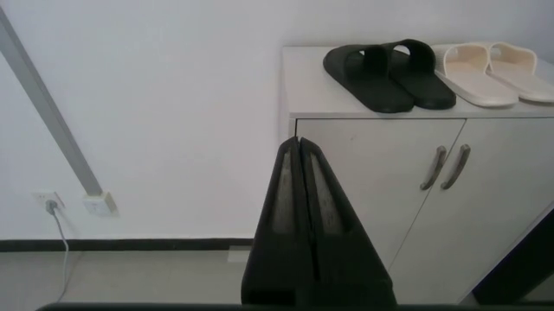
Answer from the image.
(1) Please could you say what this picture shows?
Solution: The picture shows a black pair and a white pair of slide sandals on top of a white cabinet, with a dark gripper in the foreground.
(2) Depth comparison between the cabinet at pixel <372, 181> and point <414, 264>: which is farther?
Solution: Point <414, 264>.
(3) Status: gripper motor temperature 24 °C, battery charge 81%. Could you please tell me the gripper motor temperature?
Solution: The gripper motor temperature is 24 °C.
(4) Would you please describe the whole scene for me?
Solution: A white cabinet with two metal handles stands against a white wall, with a black pair and a white pair of slide sandals on top of it. To the left, a cord is plugged in low on the wall, near a grey diagonal strip and above a dark baseboard. The dark gripper is visible in the lower middle of the view.
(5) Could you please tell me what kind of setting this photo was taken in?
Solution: It is an indoor space with plain white walls and a light-coloured floor.
